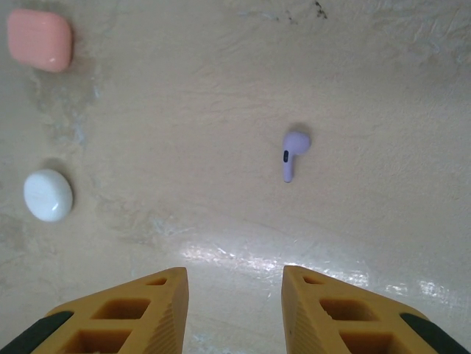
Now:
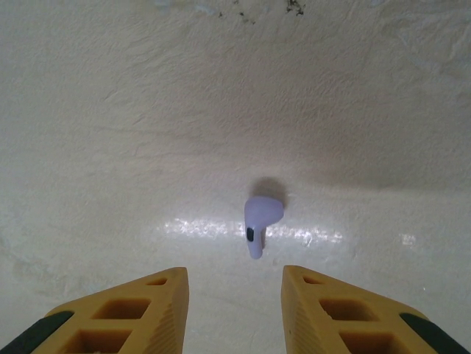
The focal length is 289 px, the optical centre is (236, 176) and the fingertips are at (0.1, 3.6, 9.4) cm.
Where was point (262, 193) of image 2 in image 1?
[297, 130]
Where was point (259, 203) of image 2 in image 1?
[294, 135]
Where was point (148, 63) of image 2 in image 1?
[228, 48]
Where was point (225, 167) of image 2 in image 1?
[271, 116]
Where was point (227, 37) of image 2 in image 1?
[280, 32]
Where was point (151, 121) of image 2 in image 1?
[224, 86]
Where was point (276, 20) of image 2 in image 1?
[310, 21]
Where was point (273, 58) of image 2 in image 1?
[307, 44]
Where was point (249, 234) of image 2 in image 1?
[285, 155]
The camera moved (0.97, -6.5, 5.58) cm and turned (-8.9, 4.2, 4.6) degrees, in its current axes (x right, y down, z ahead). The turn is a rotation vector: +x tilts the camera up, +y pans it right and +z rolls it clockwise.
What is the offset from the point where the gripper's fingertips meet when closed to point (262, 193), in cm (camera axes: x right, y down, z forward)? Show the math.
Match in image 1: (297, 130)
Lens distortion: small
Corrected for the turn = (297, 130) rotated by (8.9, -4.2, -4.6) degrees = (271, 79)
Shift in y = 79 - 193 = -114 px
Pixels from centre = 79 - 176 = -97 px
Depth = (focal length * move down - pixels from centre * move ahead) / shift = (289 * (-6.5) - (-97) * 5.58) / (-114) = (-1878.5 - (-541.26)) / (-114) = -1337.24 / (-114) = 11.7 cm
Right of the camera = (x - centre x) * depth / focal length = (262 - 236) * 11.7 / 289 = 1.1 cm
Down from the camera = (y - centre y) * depth / focal length = (193 - 176) * 11.7 / 289 = 0.7 cm
From the fingertips = (right, down, depth) - fingertips = (1.1, 0.7, 11.7) - (0.1, 3.6, 9.4) = (1.0, -2.9, 2.3) cm
Between the fingers? no
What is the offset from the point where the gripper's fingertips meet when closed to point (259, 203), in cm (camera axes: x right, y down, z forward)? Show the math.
Match in image 1: (294, 135)
Lens distortion: small
Corrected for the turn = (294, 135) rotated by (8.9, -4.2, -4.6) degrees = (269, 85)
Shift in y = 85 - 203 = -118 px
Pixels from centre = 85 - 176 = -91 px
Depth = (focal length * move down - pixels from centre * move ahead) / shift = (289 * (-6.5) - (-91) * 5.58) / (-118) = (-1878.5 - (-507.78)) / (-118) = -1370.72 / (-118) = 11.6 cm
Right of the camera = (x - centre x) * depth / focal length = (259 - 236) * 11.6 / 289 = 0.9 cm
Down from the camera = (y - centre y) * depth / focal length = (203 - 176) * 11.6 / 289 = 1.1 cm
From the fingertips = (right, down, depth) - fingertips = (0.9, 1.1, 11.6) - (0.1, 3.6, 9.4) = (0.8, -2.5, 2.2) cm
Between the fingers? no
